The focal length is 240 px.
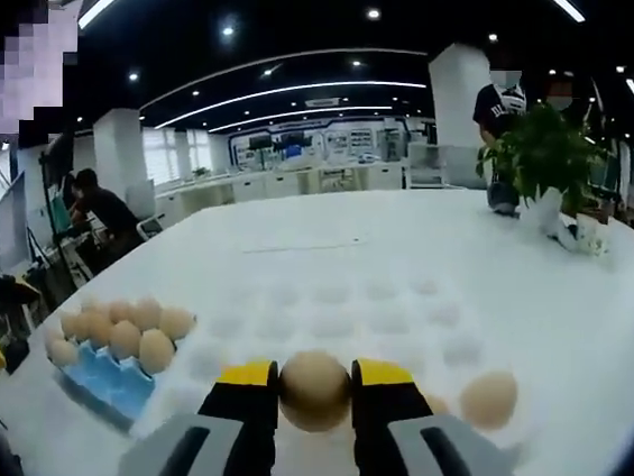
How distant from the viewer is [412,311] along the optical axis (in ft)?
0.78

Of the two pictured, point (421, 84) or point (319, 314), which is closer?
point (319, 314)

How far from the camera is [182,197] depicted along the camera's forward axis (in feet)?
9.18

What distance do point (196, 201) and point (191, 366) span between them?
339.2 cm

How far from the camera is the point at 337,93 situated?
5.33 m

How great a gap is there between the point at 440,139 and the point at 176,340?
4197mm

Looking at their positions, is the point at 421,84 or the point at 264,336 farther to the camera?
the point at 421,84

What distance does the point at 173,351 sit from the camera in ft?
0.57

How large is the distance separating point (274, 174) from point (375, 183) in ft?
3.77

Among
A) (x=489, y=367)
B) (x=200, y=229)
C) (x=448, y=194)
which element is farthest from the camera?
(x=448, y=194)

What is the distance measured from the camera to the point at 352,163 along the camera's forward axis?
287.6 cm

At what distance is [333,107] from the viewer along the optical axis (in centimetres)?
553.9

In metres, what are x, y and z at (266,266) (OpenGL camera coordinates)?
(-0.089, -0.050, -0.407)

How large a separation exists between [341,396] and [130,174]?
187.78 inches

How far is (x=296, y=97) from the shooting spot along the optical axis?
5.36 metres

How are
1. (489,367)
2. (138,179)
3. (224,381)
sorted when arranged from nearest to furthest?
1. (224,381)
2. (489,367)
3. (138,179)

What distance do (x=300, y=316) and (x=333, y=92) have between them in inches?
248.56

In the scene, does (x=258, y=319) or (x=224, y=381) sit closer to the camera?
(x=224, y=381)

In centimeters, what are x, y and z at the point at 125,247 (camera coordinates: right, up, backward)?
(-152.2, -5.2, -142.7)

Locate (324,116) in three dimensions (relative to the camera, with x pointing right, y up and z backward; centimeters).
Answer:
(21.2, 323.7, -569.7)

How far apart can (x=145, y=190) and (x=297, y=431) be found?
221.9 centimetres

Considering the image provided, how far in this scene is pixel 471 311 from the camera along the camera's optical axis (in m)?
0.23

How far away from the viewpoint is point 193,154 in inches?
222.46
